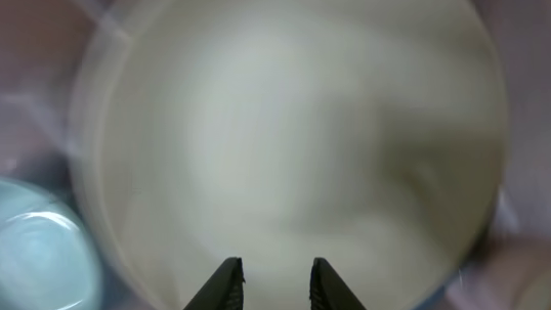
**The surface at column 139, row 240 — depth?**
roughly 226 mm

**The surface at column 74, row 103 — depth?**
roughly 215 mm

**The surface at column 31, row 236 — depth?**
roughly 221 mm

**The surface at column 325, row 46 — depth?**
roughly 200 mm

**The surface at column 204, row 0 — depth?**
roughly 202 mm

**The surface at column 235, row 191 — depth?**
roughly 214 mm

